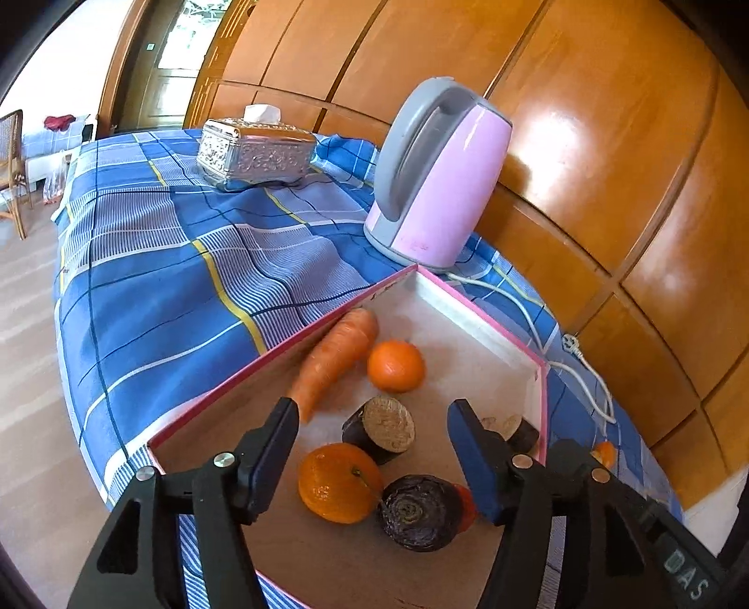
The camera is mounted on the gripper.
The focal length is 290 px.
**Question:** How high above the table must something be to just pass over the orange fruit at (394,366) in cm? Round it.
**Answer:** ~4 centimeters

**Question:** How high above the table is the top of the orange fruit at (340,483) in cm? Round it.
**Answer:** ~3 centimeters

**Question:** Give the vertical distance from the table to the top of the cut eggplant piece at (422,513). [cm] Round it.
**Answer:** ~4 centimeters

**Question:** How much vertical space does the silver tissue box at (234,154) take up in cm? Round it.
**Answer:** ~9 centimeters

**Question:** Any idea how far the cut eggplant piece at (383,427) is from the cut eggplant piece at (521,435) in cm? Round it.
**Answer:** ~11 centimeters

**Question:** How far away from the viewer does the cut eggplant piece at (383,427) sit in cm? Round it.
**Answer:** ~14 centimeters

